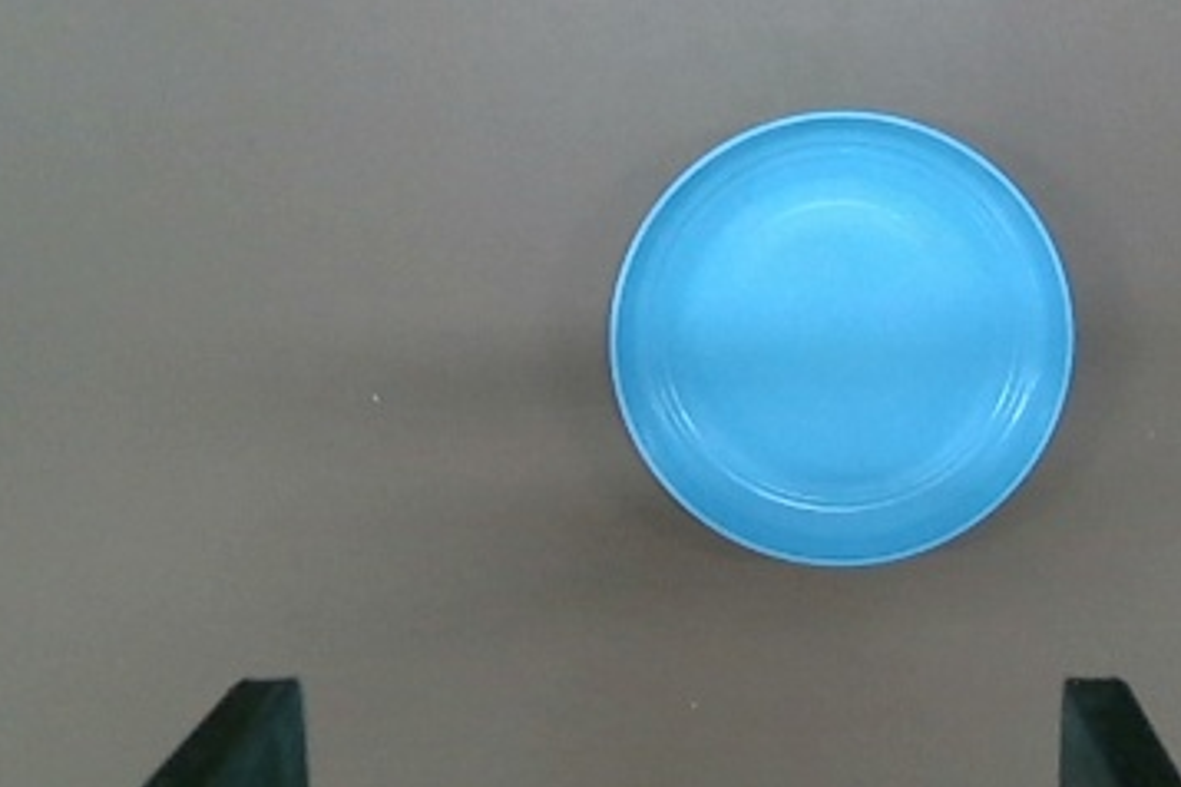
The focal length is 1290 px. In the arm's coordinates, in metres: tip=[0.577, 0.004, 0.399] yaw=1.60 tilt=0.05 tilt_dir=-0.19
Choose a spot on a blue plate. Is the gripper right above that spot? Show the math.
Blue plate: pixel (841, 309)
Spot straight below the gripper: (754, 242)
Gap right in the picture: about 0.038 m
Gap up in the picture: about -0.030 m
Picture right, in the arm's axes = (cos(yaw), sin(yaw)) = (cos(1.60), sin(1.60)) = (-0.029, 1.000)
Picture up, in the arm's axes = (-sin(yaw), cos(yaw)) = (-1.000, -0.029)
Move = gap right * picture right + gap up * picture up = 0.038 * (-0.029, 1.000) + (-0.030) * (-1.000, -0.029) = (0.029, 0.039) m
New position = tip + move = (0.577, 0.004) + (0.029, 0.039) = (0.606, 0.043) m
Distance to move = sqrt(0.029^2 + 0.039^2) = 0.049 m
Lined up (within 0.02 m)? 0.049 >= 0.02, so no
